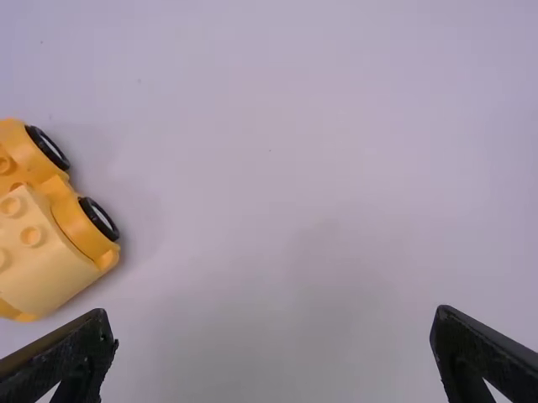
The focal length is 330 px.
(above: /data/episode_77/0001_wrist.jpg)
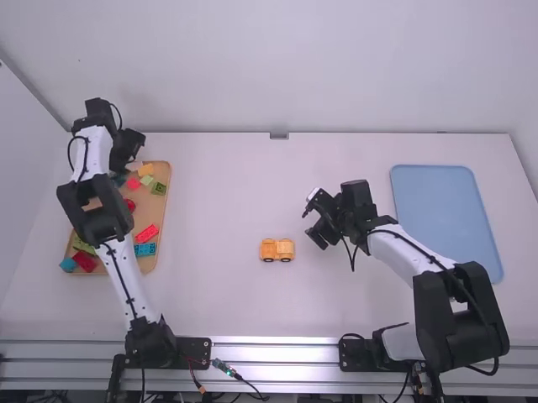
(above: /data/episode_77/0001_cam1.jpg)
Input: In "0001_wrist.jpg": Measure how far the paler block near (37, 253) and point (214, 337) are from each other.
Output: approx. 9.2 cm
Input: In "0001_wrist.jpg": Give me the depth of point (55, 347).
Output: approx. 7.1 cm
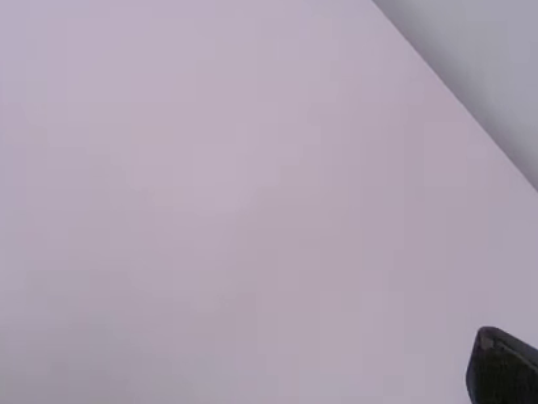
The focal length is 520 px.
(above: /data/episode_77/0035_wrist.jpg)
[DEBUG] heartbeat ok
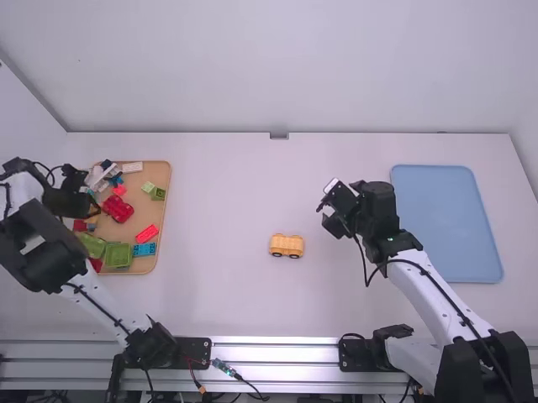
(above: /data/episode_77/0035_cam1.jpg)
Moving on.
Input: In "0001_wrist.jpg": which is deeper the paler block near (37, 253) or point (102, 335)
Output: the paler block near (37, 253)
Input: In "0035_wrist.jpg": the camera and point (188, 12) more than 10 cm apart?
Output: yes
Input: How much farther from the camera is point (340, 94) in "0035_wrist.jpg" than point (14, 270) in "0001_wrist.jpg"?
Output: 23.5 cm
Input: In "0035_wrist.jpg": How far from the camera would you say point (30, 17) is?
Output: approx. 26.9 cm
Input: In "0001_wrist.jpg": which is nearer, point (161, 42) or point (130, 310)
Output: point (130, 310)
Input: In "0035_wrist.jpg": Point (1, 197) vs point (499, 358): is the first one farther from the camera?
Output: yes
